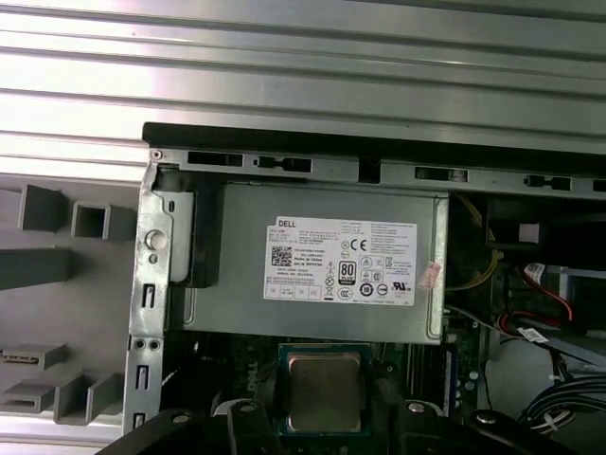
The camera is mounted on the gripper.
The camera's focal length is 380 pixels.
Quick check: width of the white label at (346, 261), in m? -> Probably around 0.042 meters.
